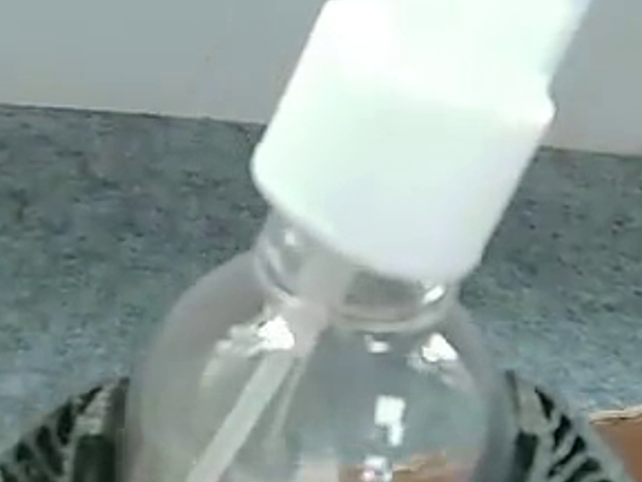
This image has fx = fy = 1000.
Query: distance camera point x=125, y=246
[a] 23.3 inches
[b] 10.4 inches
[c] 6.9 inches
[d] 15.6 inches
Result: [b] 10.4 inches
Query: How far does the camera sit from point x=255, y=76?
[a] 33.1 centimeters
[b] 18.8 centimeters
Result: [a] 33.1 centimeters
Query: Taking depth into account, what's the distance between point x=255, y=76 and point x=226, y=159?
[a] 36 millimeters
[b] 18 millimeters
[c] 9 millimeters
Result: [a] 36 millimeters
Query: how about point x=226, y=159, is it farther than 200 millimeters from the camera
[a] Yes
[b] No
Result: [a] Yes
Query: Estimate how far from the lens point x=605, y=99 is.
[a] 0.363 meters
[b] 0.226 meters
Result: [a] 0.363 meters
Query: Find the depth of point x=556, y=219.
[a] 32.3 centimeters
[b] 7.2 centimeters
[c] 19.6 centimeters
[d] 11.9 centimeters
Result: [a] 32.3 centimeters
